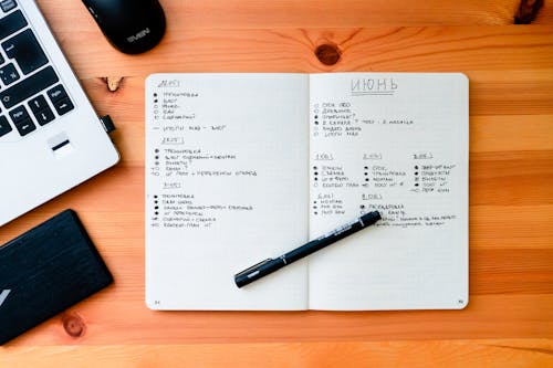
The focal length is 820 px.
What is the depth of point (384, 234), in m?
0.726
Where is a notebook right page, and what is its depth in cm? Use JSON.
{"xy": [395, 181], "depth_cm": 72.6}
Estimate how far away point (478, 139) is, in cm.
73.2
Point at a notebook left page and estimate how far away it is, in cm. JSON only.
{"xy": [225, 189], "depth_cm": 72.5}
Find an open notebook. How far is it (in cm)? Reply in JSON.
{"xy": [308, 190], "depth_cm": 72.6}
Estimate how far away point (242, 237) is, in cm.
72.6
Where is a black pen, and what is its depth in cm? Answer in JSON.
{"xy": [304, 250], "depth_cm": 71.6}
